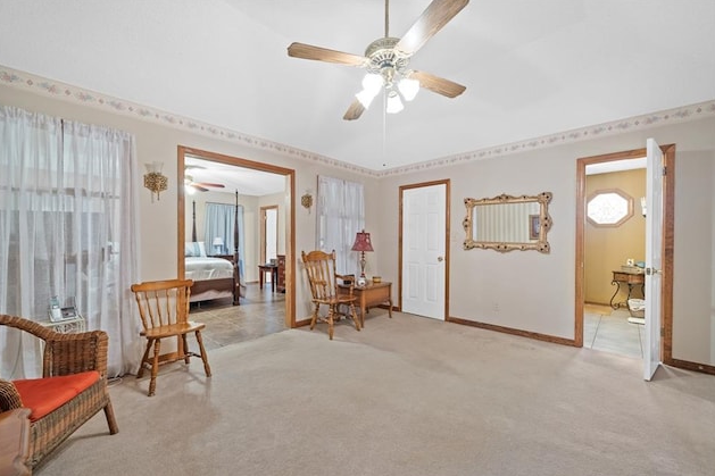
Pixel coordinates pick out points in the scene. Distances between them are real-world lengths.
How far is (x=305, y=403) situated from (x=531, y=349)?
2561 mm

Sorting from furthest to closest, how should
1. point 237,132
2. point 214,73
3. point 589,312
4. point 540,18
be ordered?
point 589,312 → point 237,132 → point 214,73 → point 540,18

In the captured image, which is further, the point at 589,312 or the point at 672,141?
the point at 589,312

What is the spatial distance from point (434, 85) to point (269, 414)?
8.21 ft

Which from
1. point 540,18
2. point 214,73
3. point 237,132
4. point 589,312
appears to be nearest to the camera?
point 540,18

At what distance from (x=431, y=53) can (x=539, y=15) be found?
735 mm

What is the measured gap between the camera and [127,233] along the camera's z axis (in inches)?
105

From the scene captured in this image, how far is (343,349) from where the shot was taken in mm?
3328

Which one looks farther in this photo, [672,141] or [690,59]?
[672,141]

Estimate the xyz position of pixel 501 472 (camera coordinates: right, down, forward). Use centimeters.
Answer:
(75, 122, 158)

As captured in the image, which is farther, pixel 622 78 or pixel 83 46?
pixel 622 78

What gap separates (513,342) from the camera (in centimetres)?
357

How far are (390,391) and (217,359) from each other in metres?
1.79

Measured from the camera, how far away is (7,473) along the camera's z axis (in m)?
0.60

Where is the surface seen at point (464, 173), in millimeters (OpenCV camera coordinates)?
(1536, -928, 4367)

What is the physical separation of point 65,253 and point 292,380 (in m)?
2.07

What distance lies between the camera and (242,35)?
2.25m

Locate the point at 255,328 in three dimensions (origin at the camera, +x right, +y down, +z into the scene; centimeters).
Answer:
(-138, 123, 407)

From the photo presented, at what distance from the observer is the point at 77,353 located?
6.12 feet

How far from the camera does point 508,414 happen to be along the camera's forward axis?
6.87 feet

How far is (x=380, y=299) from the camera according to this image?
455 cm

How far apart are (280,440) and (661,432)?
237 centimetres

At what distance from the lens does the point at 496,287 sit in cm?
406
